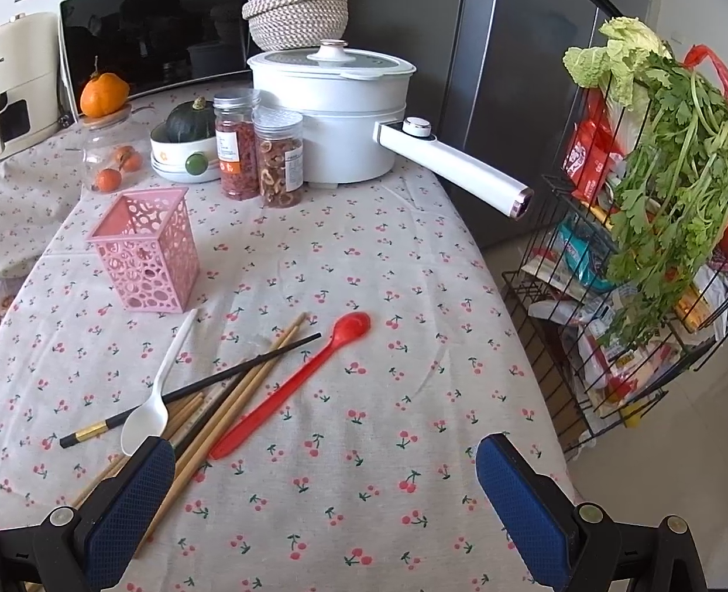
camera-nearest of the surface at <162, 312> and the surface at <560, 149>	The surface at <162, 312>.
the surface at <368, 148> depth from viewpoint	457 mm.
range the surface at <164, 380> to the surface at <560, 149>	1019 mm.
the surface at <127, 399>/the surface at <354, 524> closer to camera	The surface at <354, 524>.
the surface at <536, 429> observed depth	267 mm.
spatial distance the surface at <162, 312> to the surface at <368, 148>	328 mm.
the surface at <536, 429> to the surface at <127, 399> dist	348 mm.
